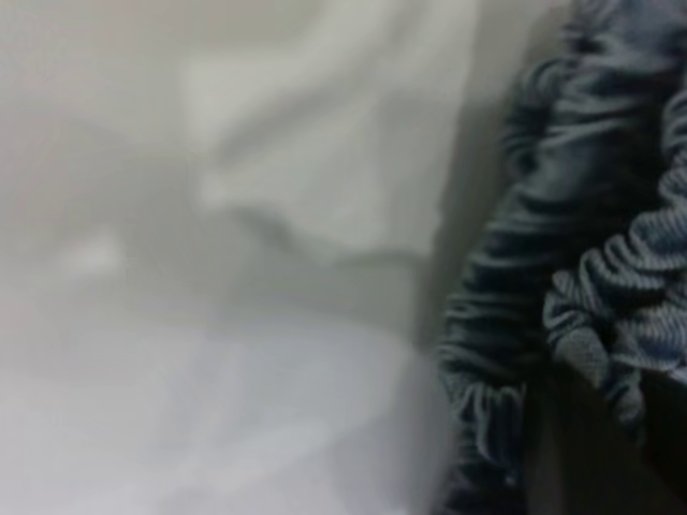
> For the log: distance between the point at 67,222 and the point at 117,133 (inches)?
0.6 inches
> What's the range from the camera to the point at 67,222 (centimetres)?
9.7 centimetres
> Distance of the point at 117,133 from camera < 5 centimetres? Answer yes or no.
no
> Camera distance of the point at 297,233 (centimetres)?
11.4 centimetres
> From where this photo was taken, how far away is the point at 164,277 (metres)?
0.105 metres
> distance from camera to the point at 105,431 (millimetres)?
106 millimetres
